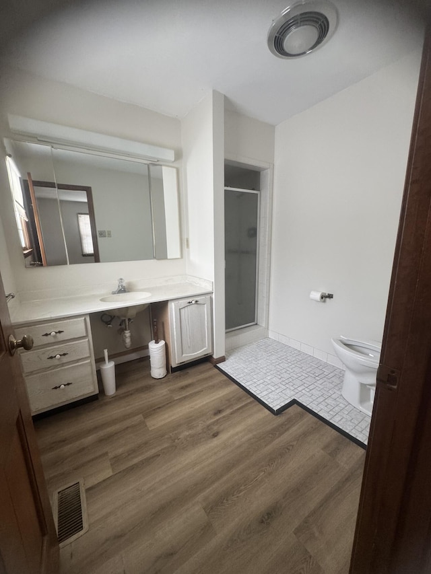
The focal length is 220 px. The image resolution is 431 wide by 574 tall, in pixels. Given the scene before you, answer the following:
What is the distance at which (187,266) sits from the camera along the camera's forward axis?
2.62 m

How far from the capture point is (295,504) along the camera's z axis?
43.6 inches

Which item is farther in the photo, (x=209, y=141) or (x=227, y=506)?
(x=209, y=141)

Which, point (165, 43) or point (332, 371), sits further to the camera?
point (332, 371)

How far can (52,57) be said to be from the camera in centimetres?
153

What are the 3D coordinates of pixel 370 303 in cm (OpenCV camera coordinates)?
(136, 14, 195)

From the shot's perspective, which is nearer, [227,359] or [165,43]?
[165,43]

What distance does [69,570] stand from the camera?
90cm

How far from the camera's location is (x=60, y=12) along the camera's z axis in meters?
1.22

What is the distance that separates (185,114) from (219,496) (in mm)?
3049

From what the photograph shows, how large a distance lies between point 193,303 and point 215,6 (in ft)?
6.32

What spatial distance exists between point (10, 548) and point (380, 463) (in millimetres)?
919

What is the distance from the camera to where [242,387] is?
1973 millimetres

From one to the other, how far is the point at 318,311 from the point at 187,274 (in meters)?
1.51

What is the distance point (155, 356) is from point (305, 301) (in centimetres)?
169

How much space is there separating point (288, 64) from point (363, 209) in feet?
4.08

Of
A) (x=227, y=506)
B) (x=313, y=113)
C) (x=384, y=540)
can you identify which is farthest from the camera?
(x=313, y=113)

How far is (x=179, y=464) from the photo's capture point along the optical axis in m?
1.31

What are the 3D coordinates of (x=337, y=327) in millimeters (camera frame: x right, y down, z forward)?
(1217, 402, 2215)

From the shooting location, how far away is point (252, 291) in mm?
3062

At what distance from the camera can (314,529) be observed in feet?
3.34

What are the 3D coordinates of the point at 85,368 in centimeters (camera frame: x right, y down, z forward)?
(-101, 63, 172)

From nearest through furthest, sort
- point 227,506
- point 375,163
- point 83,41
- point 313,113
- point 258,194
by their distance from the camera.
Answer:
point 227,506, point 83,41, point 375,163, point 313,113, point 258,194
